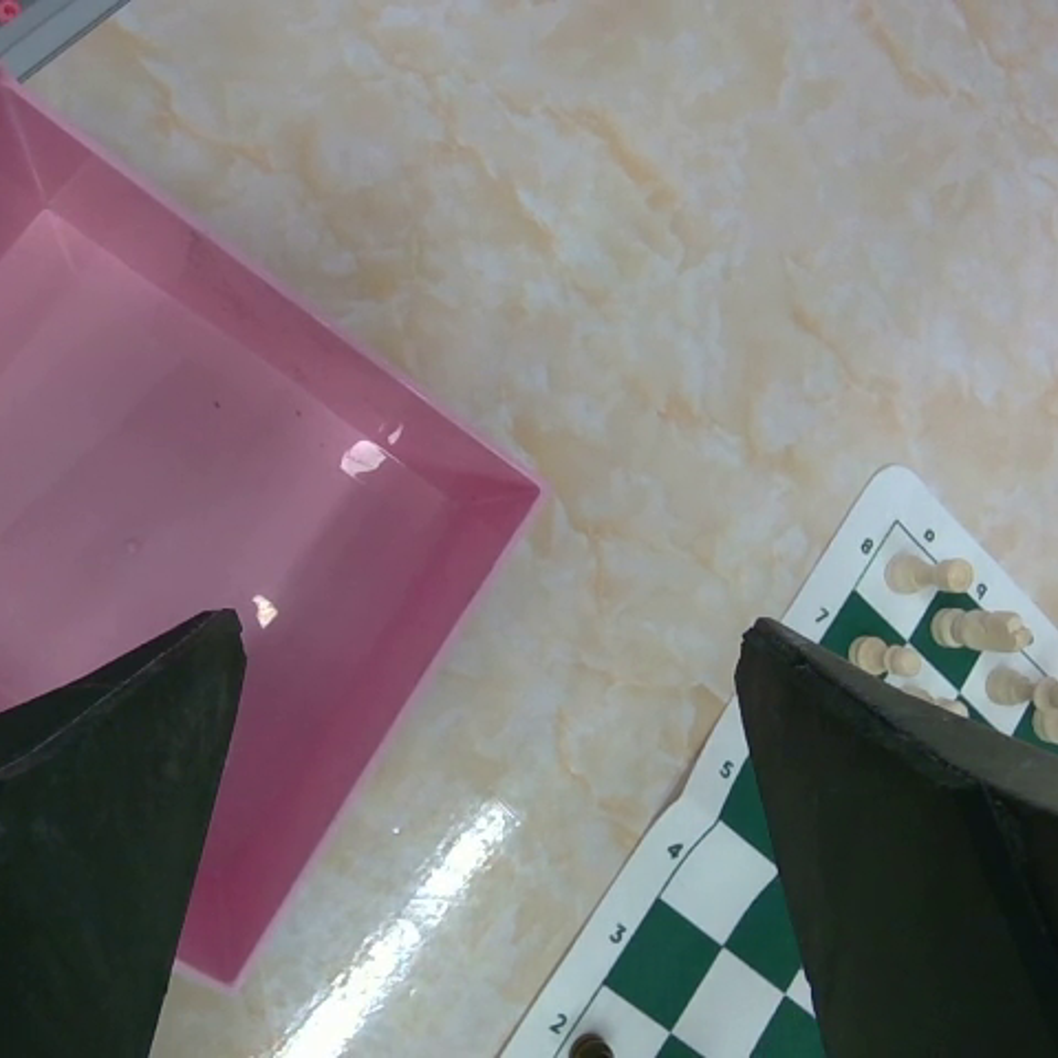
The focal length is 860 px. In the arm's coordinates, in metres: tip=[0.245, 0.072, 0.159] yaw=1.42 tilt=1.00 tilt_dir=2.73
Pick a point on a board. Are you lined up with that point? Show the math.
Board: pixel (679, 968)
Going straight down, the gripper lands at: (330, 621)
Error right in the image ≈ 0.135 m
Error up in the image ≈ -0.133 m
Image right, in the arm's axes = (cos(yaw), sin(yaw)) = (cos(1.42), sin(1.42)) = (0.150, 0.989)
Image up, in the arm's axes = (-sin(yaw), cos(yaw)) = (-0.989, 0.150)
Move = error right * image right + error up * image up = 0.135 * (0.150, 0.989) + (-0.133) * (-0.989, 0.150) = (0.152, 0.114) m
Goal = tip + move = (0.245, 0.072) + (0.152, 0.114) = (0.397, 0.186) m
Length of the move = sqrt(0.152^2 + 0.114^2) = 0.190 m
Lined up (within 0.02 m)? 0.190 >= 0.02, so no
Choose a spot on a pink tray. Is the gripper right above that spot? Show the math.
Pink tray: pixel (58, 430)
Going straight down, the gripper lands at: (330, 621)
Error right in the image ≈ -0.083 m
Error up in the image ≈ 0.058 m
Image right, in the arm's axes = (cos(yaw), sin(yaw)) = (cos(1.42), sin(1.42)) = (0.150, 0.989)
Image up, in the arm's axes = (-sin(yaw), cos(yaw)) = (-0.989, 0.150)
Move = error right * image right + error up * image up = -0.083 * (0.150, 0.989) + 0.058 * (-0.989, 0.150) = (-0.070, -0.073) m
Goal = tip + move = (0.245, 0.072) + (-0.070, -0.073) = (0.175, -0.001) m
Length of the move = sqrt((-0.070)^2 + (-0.073)^2) = 0.101 m
Lined up (within 0.02 m)? 0.101 >= 0.02, so no
